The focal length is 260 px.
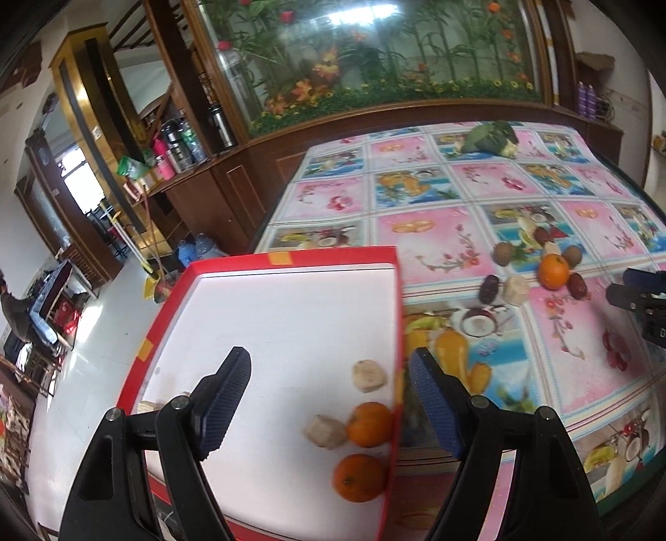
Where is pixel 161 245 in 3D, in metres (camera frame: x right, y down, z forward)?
(-1.367, -0.295, 1.744)

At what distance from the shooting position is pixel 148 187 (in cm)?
136.3

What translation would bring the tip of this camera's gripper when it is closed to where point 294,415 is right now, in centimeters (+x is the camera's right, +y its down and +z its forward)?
(-2.7, 6.4, 4.0)

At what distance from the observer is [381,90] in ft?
3.362

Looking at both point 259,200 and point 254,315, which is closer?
point 254,315

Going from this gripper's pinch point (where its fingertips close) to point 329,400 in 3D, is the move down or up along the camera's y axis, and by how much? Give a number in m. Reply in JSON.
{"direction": "down", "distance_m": 0.053}

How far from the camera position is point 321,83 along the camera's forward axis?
1002 mm

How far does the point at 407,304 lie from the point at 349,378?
0.086 m

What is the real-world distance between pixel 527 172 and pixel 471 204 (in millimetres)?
185

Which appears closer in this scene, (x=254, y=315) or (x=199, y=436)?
(x=199, y=436)

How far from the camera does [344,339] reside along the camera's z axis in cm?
21.0

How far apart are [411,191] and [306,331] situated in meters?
0.266

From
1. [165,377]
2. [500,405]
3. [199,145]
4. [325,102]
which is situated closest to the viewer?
[500,405]

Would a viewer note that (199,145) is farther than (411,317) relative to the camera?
Yes

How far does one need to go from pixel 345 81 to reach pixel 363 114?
228 mm

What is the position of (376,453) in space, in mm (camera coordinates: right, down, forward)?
(29, 110, 136)

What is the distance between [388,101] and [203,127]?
3.419 feet

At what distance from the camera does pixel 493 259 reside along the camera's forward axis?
0.228 meters

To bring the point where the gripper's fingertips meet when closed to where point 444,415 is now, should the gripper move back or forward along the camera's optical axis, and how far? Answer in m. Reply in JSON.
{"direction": "back", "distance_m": 0.059}

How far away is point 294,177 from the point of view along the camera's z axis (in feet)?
1.629

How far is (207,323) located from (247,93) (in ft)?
4.607

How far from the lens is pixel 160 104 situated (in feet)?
4.219

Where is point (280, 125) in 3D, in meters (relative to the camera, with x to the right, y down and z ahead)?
(-0.270, -0.844, 1.185)

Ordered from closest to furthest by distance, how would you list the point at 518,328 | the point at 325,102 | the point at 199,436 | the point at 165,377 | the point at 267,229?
the point at 199,436
the point at 518,328
the point at 165,377
the point at 267,229
the point at 325,102

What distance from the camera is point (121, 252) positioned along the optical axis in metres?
2.795

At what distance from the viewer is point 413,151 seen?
46.3 cm

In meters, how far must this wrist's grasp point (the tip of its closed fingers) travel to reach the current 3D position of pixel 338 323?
0.093
